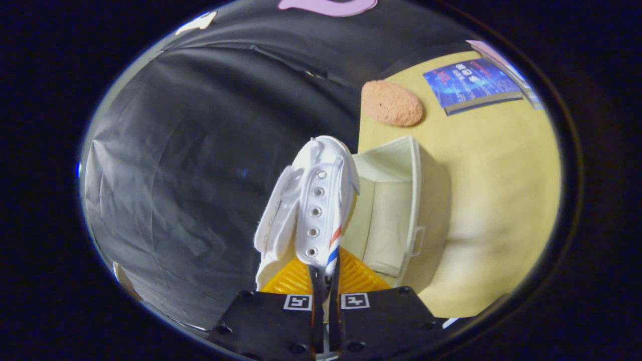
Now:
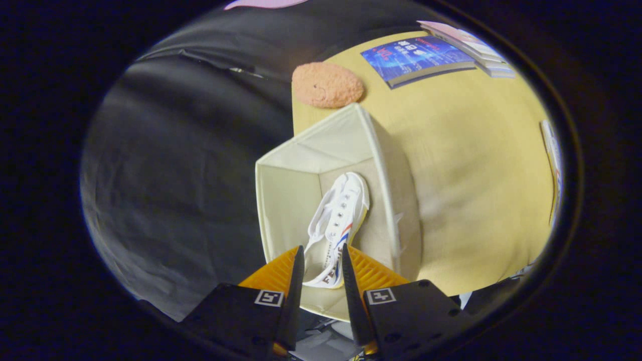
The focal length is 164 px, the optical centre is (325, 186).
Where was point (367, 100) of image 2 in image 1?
[426, 122]
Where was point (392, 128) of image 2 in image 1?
[441, 154]
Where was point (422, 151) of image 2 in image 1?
[461, 180]
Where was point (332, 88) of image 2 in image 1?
[394, 109]
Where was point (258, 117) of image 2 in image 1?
[329, 121]
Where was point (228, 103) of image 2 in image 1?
[302, 104]
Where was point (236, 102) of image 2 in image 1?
[310, 104]
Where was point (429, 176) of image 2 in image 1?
[460, 205]
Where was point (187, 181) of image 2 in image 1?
[254, 165]
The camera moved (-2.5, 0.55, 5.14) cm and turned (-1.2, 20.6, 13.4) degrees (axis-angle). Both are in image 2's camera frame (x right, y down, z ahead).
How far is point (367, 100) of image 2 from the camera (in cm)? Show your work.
In image 1: (426, 122)
Lens distortion: too large to triangulate
Depth ≈ 31.5 cm
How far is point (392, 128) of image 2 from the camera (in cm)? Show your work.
In image 1: (441, 154)
Lens distortion: too large to triangulate
Depth ≈ 28.6 cm
